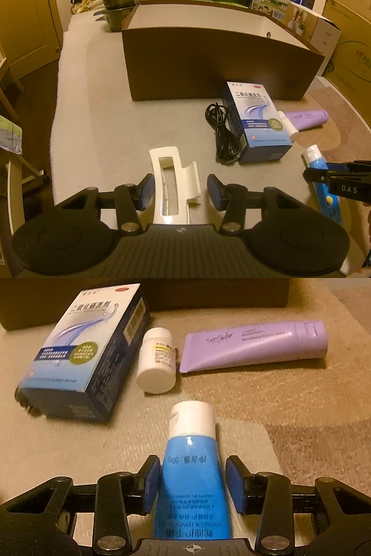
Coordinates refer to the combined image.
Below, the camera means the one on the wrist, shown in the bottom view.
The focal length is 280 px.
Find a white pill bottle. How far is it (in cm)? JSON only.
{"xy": [157, 361], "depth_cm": 18.6}
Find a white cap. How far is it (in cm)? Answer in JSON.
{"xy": [192, 420], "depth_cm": 14.3}
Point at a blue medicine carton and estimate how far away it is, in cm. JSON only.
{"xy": [88, 353], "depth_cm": 18.1}
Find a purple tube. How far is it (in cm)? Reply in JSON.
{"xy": [253, 344], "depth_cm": 19.3}
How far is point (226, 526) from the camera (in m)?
0.12
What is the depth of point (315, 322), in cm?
18.4
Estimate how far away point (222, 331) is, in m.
0.21
